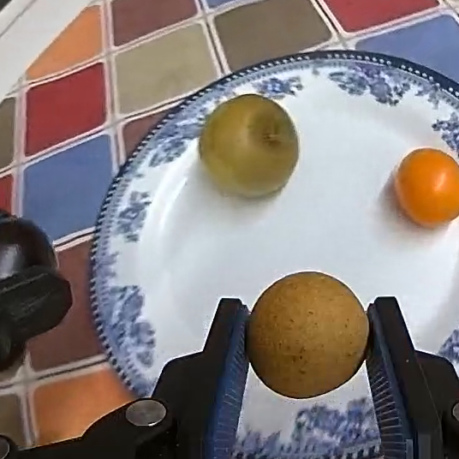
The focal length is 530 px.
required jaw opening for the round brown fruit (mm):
26
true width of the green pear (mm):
48
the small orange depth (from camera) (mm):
225
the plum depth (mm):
129
